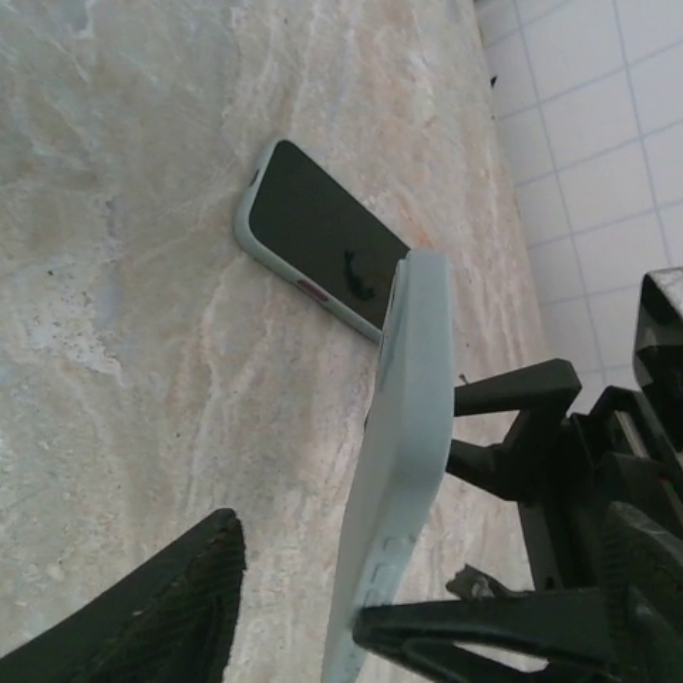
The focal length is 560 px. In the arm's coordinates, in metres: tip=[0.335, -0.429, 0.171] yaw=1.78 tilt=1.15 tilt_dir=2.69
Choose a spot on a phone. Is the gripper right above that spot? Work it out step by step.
Phone: pixel (300, 224)
Going straight down, the gripper lands at: (40, 533)
Offset right in the picture ≈ 0.089 m
Offset up in the picture ≈ 0.155 m
Picture right, in the arm's axes = (cos(yaw), sin(yaw)) = (cos(1.78), sin(1.78)) = (-0.208, 0.978)
Picture up, in the arm's axes = (-sin(yaw), cos(yaw)) = (-0.978, -0.208)
Move = offset right * picture right + offset up * picture up = 0.089 * (-0.208, 0.978) + 0.155 * (-0.978, -0.208) = (-0.170, 0.055) m
Goal = tip + move = (0.335, -0.429) + (-0.170, 0.055) = (0.165, -0.374) m
Length of the move = sqrt((-0.170)^2 + 0.055^2) = 0.179 m
Lined up (within 0.02 m)? 0.179 >= 0.02, so no
